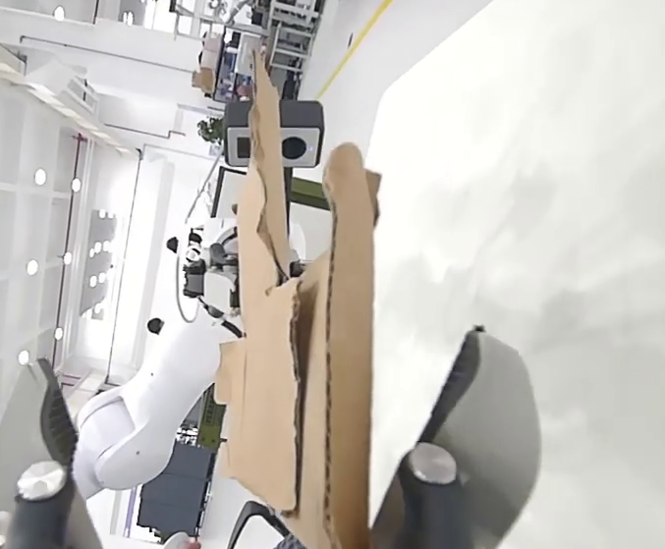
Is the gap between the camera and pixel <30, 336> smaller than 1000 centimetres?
yes
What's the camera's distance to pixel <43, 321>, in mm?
5742 millimetres
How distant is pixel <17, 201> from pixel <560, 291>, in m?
6.204 metres
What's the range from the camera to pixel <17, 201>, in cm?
510.7 centimetres
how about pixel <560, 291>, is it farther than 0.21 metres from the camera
yes
